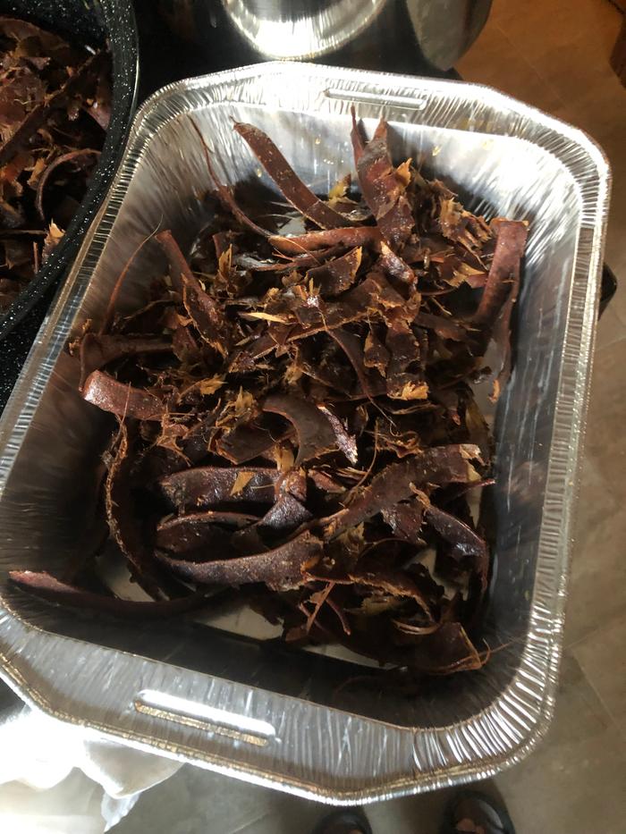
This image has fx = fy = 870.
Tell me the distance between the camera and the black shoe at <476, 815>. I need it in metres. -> Roughly 1.33 m.
